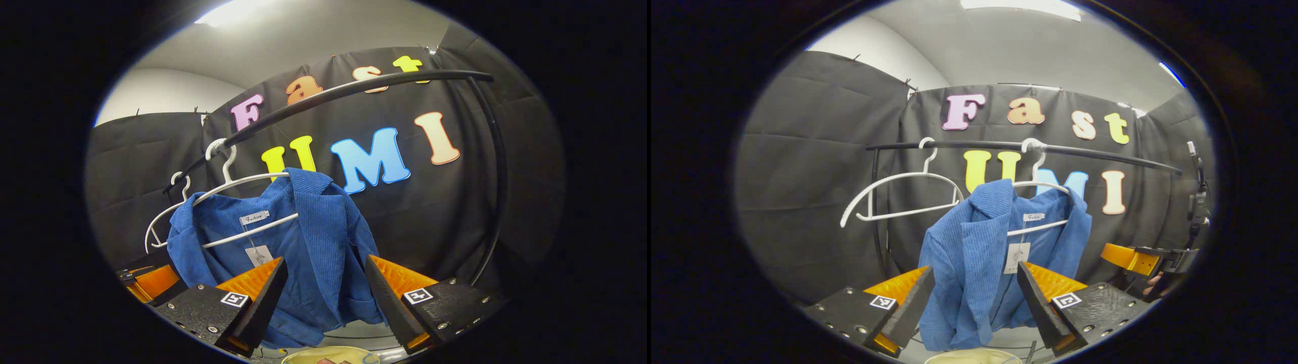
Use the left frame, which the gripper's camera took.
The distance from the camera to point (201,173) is 101.8 cm.
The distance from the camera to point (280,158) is 88.9 cm.
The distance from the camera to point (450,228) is 65.7 cm.
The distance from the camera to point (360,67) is 72.7 cm.
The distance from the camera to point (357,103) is 77.1 cm.
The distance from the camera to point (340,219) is 26.2 cm.
